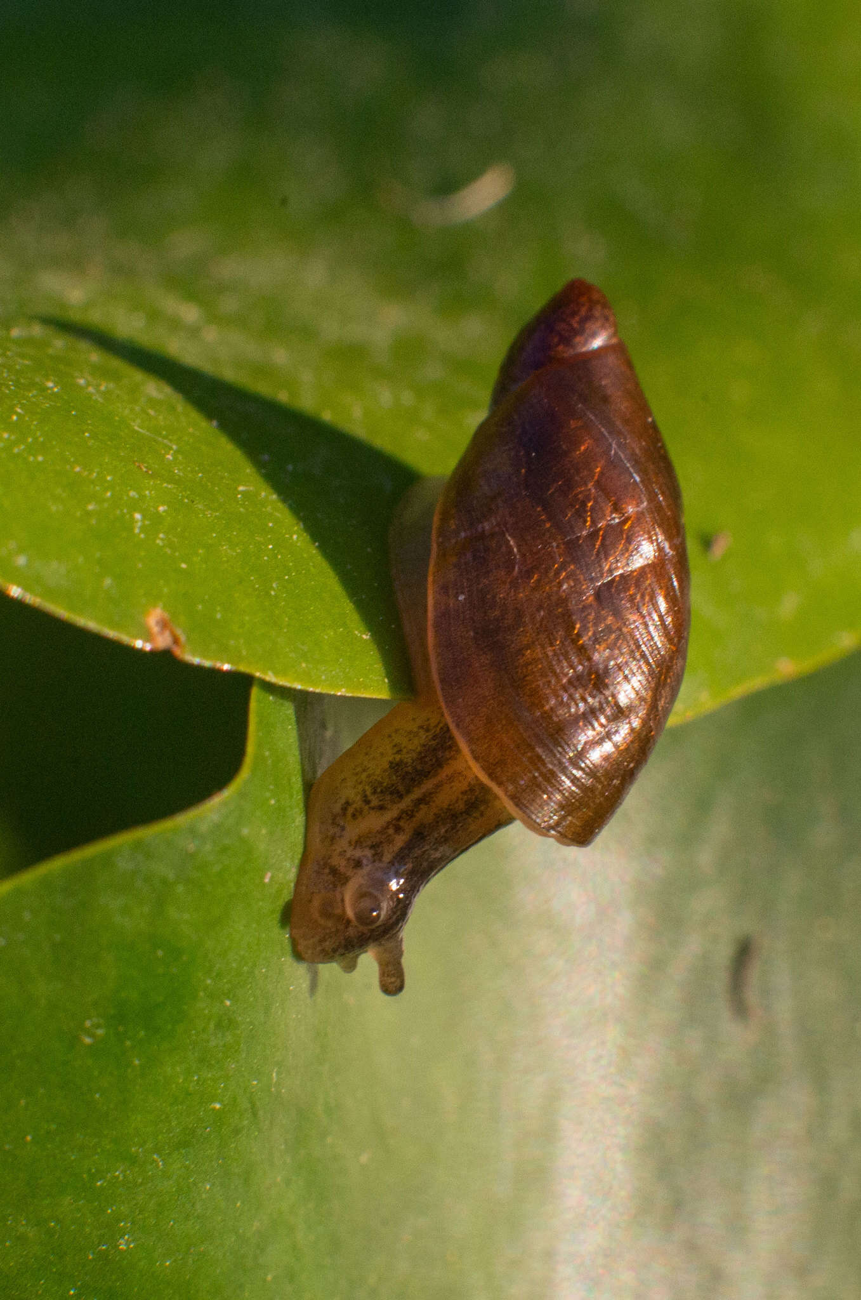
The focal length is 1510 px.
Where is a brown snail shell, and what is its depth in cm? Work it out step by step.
Position in the image: (514, 638)
Edges: (384, 987), (613, 316)
Size in the image = sqrt((613 - 384)^2 + (987 - 316)^2) = 709 px
Real size ≈ 1.5 cm
Distance = focal length * real size / size in the image = 1510 * 1.5 / 709 = 3.2 cm
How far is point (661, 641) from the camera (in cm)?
3.2
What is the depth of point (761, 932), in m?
0.039
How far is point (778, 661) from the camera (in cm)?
3.7
